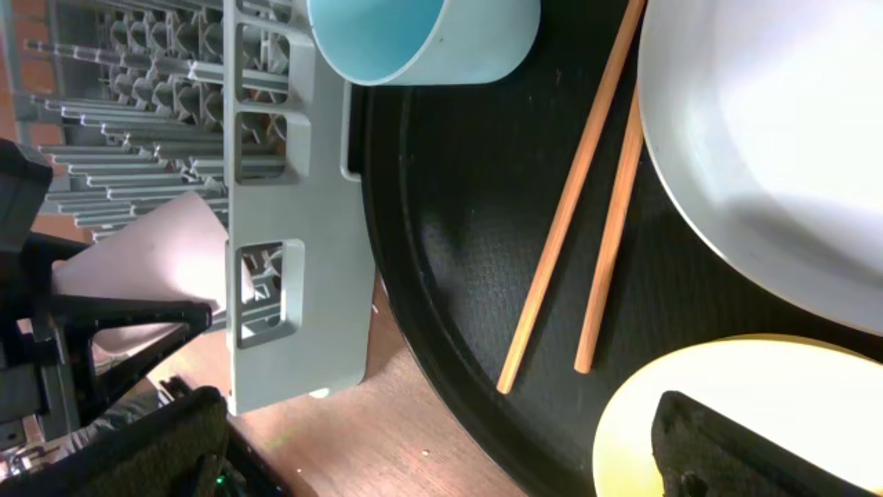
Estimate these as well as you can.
From the wrist camera, does the round black tray near (467,147) show up left or right of the gripper? Answer in a sentence.
To reach the round black tray near (467,147), the hand has to go right.
up/down in my cam frame to face the round black tray near (467,147)
Answer in a sentence.
In this camera frame, the fingers aim at the round black tray near (467,147) once they move up.
Measured only along the gripper's pointing direction, how far away from the fingertips is the round black tray near (467,147), in inches? Answer in a sentence.
Along the gripper's pointing direction, the round black tray near (467,147) lies ahead of the fingertips by 7.0 inches.
How big is the sideways gap from the hand to the light-blue cup near (393,42), and which way, in inches? Answer in a sentence.
Seen from the wrist camera, the light-blue cup near (393,42) is offset from the fingertips by 0.8 inches left.
What distance is the light-blue cup near (393,42) from the camera at, in inches? Answer in a sentence.
Relative to the camera, the light-blue cup near (393,42) sits at a depth of 7.6 inches.
